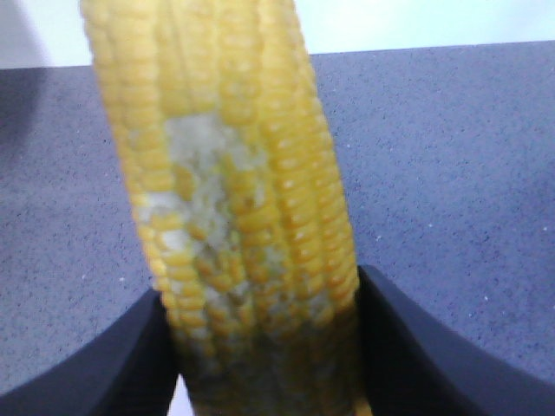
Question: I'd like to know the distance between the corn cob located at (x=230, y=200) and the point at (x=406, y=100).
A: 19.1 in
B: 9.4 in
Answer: A

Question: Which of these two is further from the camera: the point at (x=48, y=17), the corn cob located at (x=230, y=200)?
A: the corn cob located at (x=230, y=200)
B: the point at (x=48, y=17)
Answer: B

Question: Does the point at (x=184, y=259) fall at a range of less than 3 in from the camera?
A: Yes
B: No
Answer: B

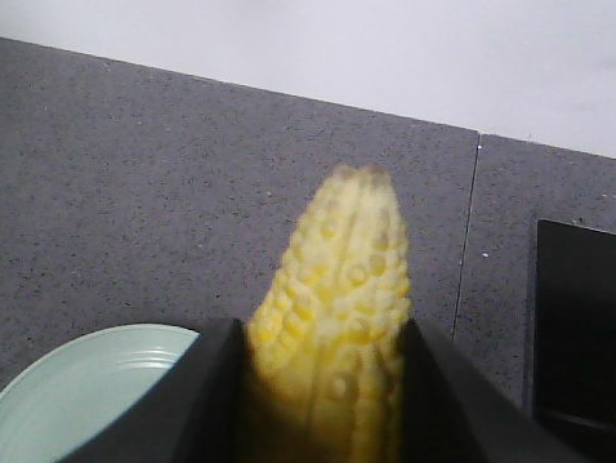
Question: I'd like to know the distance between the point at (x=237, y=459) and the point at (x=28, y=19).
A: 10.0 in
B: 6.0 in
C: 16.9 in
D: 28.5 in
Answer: D

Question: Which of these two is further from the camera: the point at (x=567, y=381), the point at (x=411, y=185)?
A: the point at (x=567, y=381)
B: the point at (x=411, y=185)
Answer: B

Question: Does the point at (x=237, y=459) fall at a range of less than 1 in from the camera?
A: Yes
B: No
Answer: B

